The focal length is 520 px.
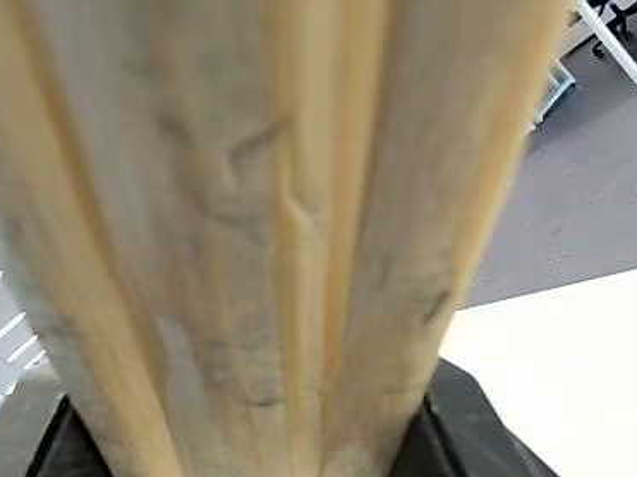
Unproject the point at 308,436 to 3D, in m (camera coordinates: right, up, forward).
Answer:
(-0.001, -0.026, 0.065)

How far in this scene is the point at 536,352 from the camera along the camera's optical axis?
1.729ft

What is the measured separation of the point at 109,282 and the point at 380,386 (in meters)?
0.034

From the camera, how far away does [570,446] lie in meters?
0.393

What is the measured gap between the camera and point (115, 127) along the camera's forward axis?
0.144ft

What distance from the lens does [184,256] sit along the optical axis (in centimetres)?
5.1

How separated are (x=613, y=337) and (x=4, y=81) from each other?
1.685 feet

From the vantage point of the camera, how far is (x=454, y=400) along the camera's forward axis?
2.68 inches

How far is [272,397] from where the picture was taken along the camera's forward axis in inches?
2.33

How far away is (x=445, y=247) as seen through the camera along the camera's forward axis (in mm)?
55

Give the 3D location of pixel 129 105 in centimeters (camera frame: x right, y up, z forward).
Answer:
(-1.5, 1.1, 4.3)

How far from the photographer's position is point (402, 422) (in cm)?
6.7

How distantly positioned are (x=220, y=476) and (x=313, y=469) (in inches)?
0.52

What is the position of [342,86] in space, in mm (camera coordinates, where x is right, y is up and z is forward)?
(2, 12, 45)

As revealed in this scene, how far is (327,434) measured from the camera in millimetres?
67

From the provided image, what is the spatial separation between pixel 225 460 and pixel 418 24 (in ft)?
0.177

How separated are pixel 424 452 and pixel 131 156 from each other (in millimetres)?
49
